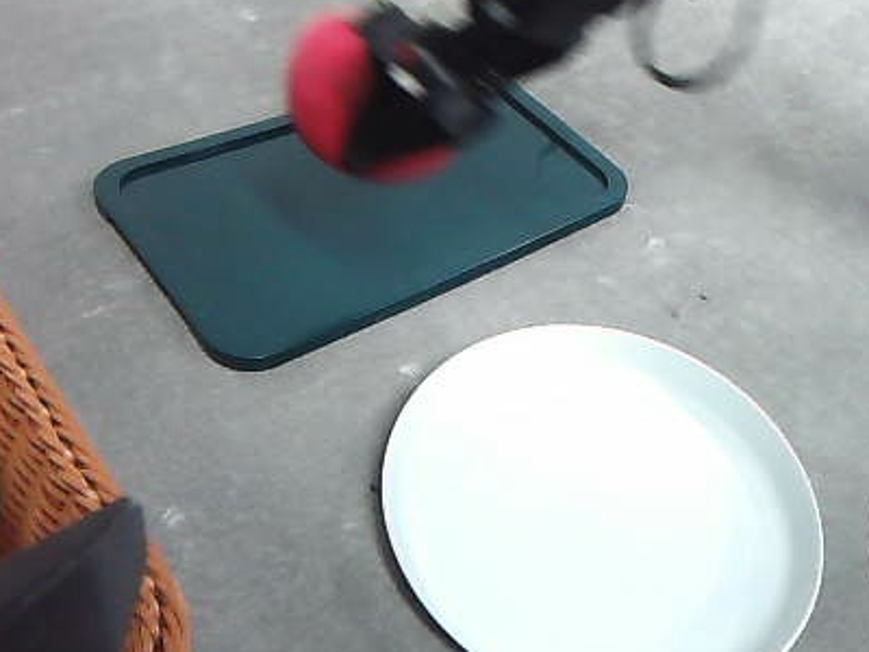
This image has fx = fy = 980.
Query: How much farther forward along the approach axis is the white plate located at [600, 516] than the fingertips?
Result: 0.261 meters from the fingertips.
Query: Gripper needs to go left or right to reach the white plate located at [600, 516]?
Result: My answer: right.
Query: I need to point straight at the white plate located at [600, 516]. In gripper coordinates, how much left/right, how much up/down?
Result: The gripper should go 0.037 meters right and 0.174 meters down.
